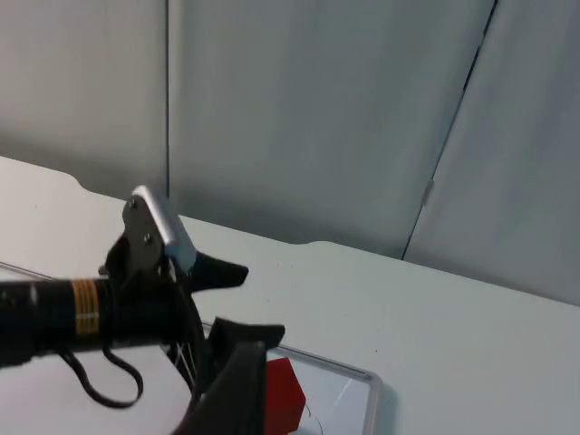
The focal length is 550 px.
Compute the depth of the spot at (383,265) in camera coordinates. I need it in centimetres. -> 83.9
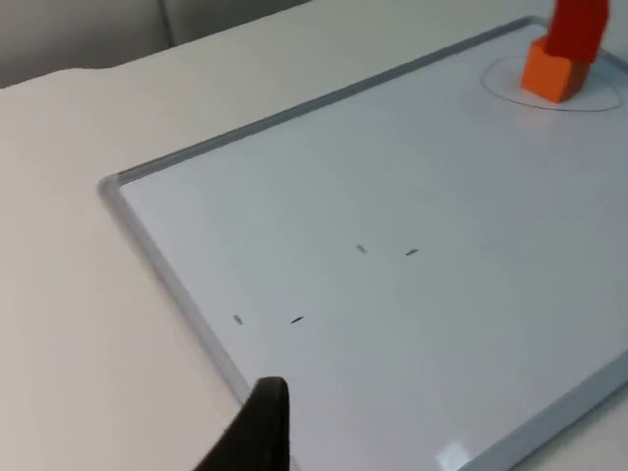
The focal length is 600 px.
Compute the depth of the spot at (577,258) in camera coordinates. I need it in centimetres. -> 50.7
